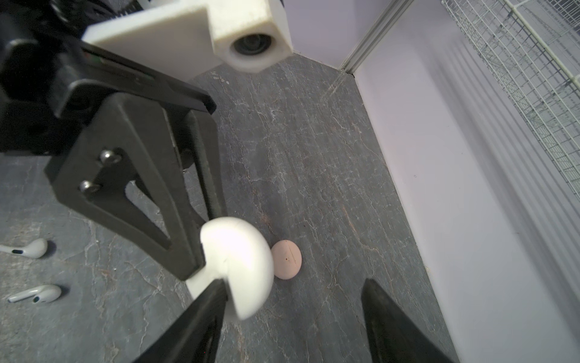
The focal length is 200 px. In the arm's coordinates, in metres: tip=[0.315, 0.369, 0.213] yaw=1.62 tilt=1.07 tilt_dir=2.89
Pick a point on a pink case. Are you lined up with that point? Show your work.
Pink case: at (286, 259)
Spot straight below the gripper: (214, 299)
Gap right in the image ≈ 0.083 m
Gap up in the image ≈ 0.047 m
Image right, in the arm's axes = (cos(yaw), sin(yaw)) = (cos(1.62), sin(1.62)) = (-0.049, 0.999)
Image up, in the arm's axes = (-sin(yaw), cos(yaw)) = (-0.999, -0.049)
Move = gap right × image right + gap up × image up = 0.083 × (-0.049, 0.999) + 0.047 × (-0.999, -0.049) = (-0.051, 0.081) m
New position = tip + move = (0.315, 0.369) + (-0.051, 0.081) = (0.264, 0.450) m
Distance to move = √((-0.051)² + 0.081²) = 0.096 m
Lined up (within 0.02 m)? 0.096 ≥ 0.02, so no
